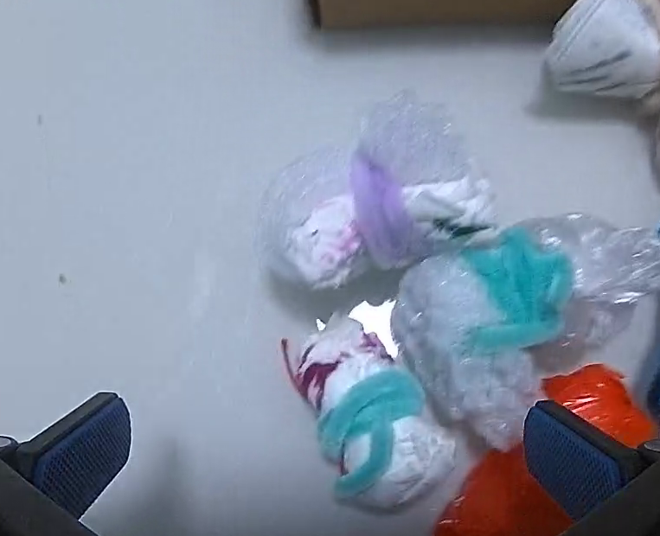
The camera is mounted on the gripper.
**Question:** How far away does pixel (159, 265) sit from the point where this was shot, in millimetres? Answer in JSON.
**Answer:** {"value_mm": 196}

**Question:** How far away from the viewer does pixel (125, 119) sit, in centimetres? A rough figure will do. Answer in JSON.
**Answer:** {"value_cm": 21}

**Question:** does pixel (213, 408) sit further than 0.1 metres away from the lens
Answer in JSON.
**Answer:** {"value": true}

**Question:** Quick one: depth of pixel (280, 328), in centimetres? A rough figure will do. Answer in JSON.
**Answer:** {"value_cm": 19}

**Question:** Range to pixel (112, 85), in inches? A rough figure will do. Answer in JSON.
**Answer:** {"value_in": 8}

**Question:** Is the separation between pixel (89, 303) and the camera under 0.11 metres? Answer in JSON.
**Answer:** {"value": false}

